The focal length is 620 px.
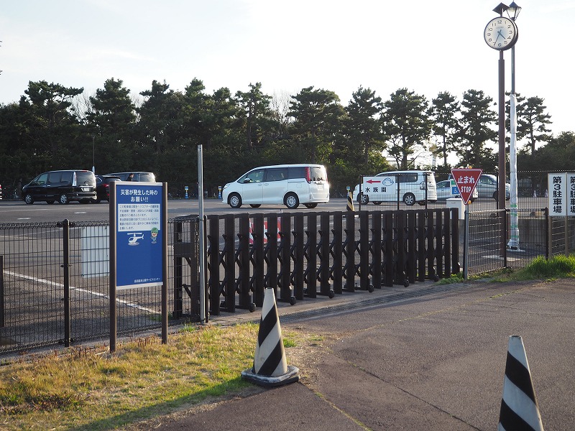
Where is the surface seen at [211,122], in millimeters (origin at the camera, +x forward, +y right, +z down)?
(51312, -6244, -7664)

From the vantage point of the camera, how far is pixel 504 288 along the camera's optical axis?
11.1m

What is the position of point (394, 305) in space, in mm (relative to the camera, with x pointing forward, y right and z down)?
(9180, 1572, 1329)

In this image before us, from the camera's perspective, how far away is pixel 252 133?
55250 mm

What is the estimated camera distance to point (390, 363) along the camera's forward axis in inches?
236

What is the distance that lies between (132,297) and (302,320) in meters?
2.80

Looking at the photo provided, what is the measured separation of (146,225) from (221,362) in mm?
1666

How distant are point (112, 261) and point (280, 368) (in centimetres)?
209

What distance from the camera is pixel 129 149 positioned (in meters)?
49.7

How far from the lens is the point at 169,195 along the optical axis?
47.5 m

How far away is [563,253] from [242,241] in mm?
10055

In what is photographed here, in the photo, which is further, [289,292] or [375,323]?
[289,292]

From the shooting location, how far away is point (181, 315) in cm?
809

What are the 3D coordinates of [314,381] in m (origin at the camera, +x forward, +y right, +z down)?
(5.42, 0.23, 1.44)

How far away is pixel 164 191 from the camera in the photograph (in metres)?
6.80

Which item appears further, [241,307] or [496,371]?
[241,307]

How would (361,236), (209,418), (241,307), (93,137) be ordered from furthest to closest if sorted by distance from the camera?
(93,137) > (361,236) > (241,307) > (209,418)

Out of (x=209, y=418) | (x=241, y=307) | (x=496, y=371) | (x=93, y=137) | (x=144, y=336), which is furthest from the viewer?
(x=93, y=137)

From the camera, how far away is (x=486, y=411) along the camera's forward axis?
186 inches

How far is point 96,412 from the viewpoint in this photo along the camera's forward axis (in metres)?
4.64

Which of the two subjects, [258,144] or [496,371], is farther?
[258,144]

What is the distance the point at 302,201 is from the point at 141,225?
1958cm

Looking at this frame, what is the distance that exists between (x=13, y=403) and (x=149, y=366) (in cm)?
125
